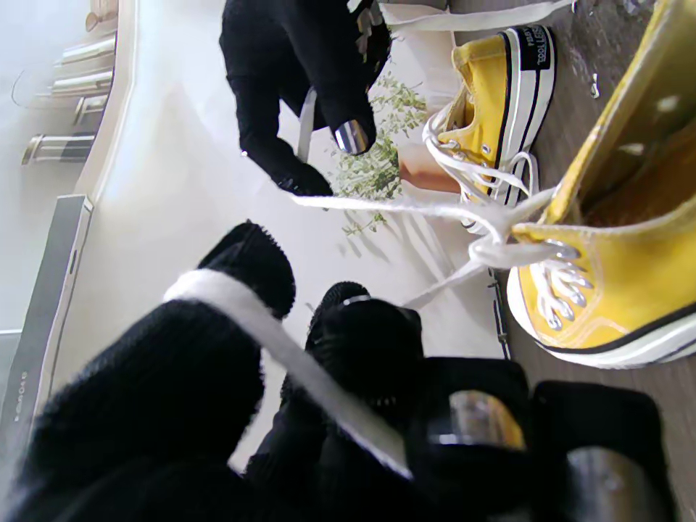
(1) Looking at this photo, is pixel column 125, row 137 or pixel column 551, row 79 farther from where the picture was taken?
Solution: It's pixel column 125, row 137.
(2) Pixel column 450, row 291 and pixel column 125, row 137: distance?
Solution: Estimated: 47.8 centimetres.
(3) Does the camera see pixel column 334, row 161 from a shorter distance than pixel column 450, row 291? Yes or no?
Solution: No
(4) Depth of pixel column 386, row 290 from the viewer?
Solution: It's 48.4 centimetres away.
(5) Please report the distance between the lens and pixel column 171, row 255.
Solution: Depth: 50.6 centimetres.
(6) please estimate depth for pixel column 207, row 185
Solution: Roughly 53.7 centimetres.
